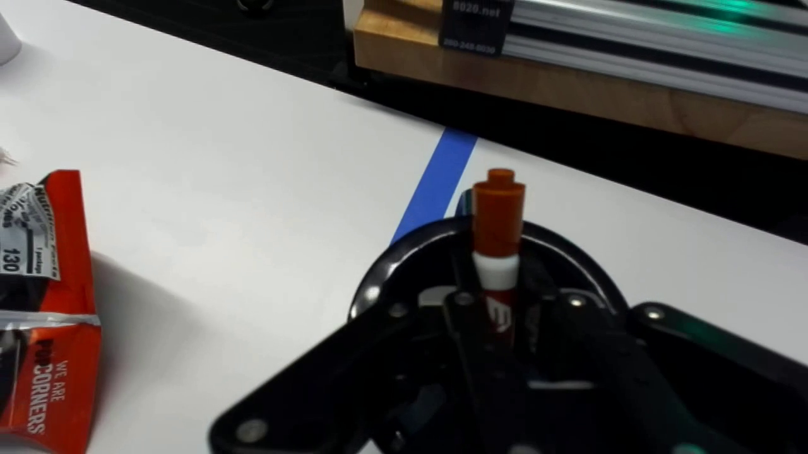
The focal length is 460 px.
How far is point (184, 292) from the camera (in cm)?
26.0
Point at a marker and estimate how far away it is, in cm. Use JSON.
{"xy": [497, 194], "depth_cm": 15.3}
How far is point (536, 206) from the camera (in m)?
0.296
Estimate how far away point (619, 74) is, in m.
0.270
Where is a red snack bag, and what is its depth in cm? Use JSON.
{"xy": [48, 319], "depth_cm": 20.5}
